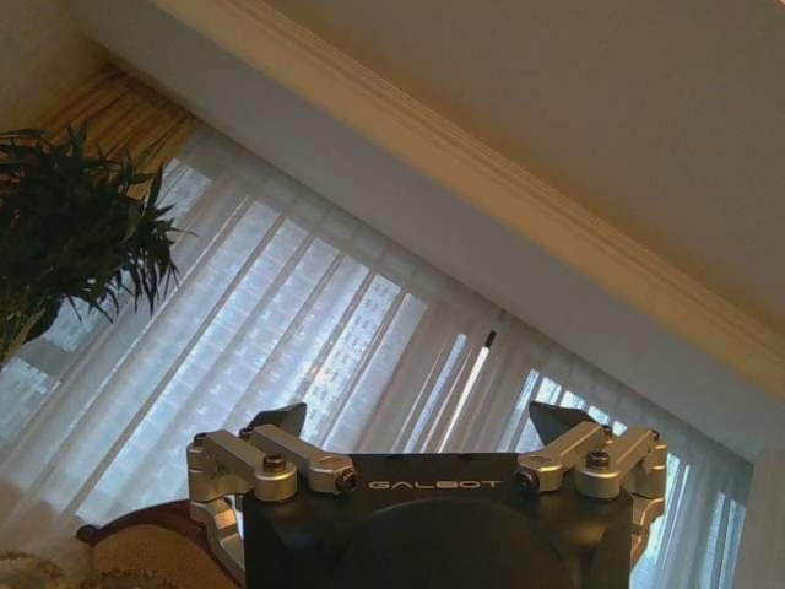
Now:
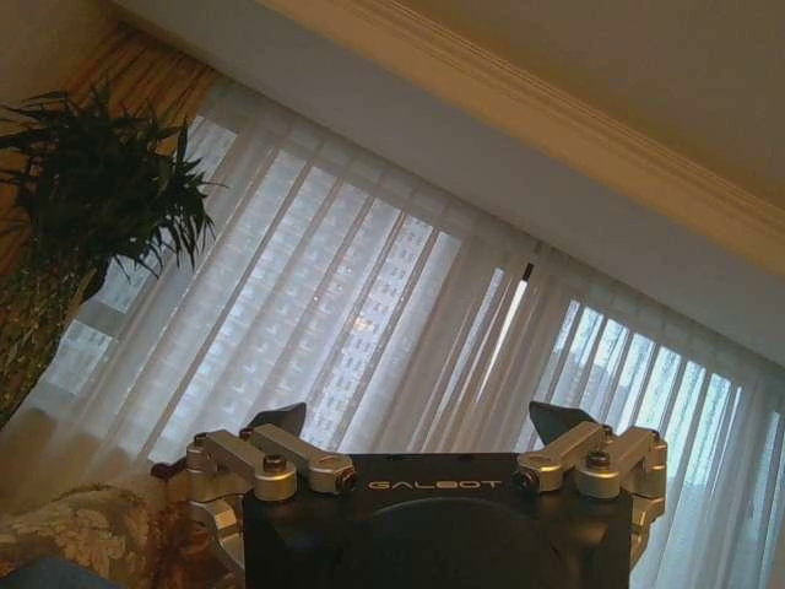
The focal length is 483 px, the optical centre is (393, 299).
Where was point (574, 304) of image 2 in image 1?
[533, 374]
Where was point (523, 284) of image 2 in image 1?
[485, 350]
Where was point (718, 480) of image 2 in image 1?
[667, 559]
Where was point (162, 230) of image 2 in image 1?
[123, 273]
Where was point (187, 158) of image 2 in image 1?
[158, 203]
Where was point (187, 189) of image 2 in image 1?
[154, 234]
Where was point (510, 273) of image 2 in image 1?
[473, 339]
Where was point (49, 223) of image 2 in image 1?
[2, 259]
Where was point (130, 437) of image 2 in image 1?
[60, 488]
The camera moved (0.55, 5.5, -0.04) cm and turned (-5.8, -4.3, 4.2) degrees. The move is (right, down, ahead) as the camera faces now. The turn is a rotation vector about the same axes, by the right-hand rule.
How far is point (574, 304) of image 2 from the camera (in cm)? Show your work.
Match in image 1: (533, 374)
Lens distortion: small
Without the rotation = (533, 374) rotated by (5.8, 4.3, -4.2) degrees = (575, 314)
Shift in y = 314 - 304 = 10 px
Pixels from centre = 314 - 299 = 15 px
Depth = (focal length × move down - pixels from centre × move ahead) / shift = (483 × 5.5 - 15 × (-0.04)) / 10 = (2656.5 - (-0.6)) / 10 = 2657.1 / 10 = 265.7 cm
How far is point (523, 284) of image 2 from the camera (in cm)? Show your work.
Match in image 1: (485, 350)
Lens distortion: small
Without the rotation = (485, 350) rotated by (5.8, 4.3, -4.2) degrees = (524, 293)
Shift in y = 293 - 284 = 9 px, too small to triangulate
Depth by eye ≈ 260.7 cm
